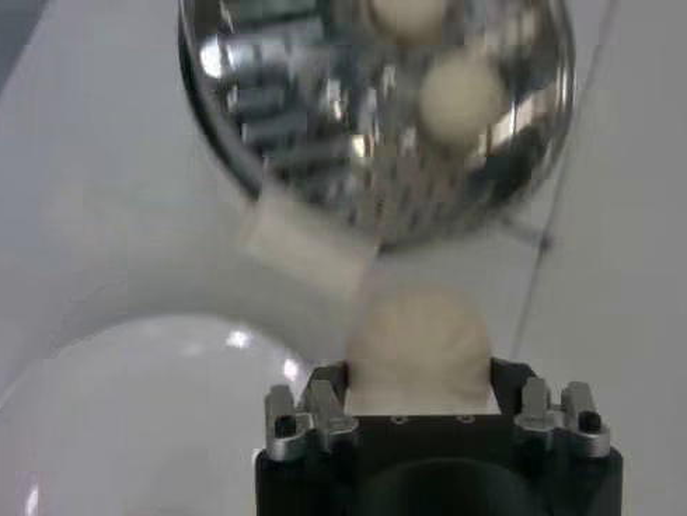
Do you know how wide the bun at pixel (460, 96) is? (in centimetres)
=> approximately 6.9 cm
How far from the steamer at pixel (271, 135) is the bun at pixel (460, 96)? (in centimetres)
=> approximately 14.7 cm
